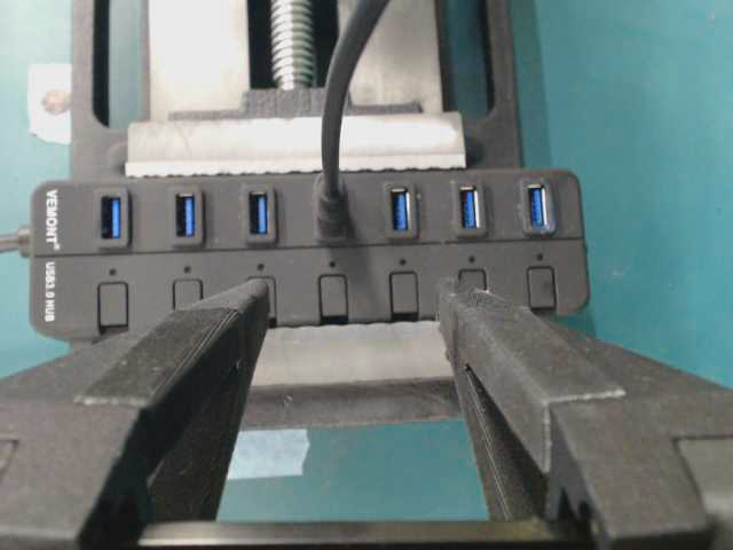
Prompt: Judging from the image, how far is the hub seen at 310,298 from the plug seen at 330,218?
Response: 1.1in.

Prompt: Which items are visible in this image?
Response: USB hub, cable, vise, gripper fingers

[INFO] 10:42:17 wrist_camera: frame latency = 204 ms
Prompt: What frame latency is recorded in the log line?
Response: The recorded frame latency is 204 ms.

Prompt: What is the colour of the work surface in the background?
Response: The work surface is teal.

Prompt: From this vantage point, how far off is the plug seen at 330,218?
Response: 7.9in.

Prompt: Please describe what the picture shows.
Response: A gripper with two dark fingers is positioned over a USB hub that is held in a vise on a teal surface, with one cable plugged into the hub.

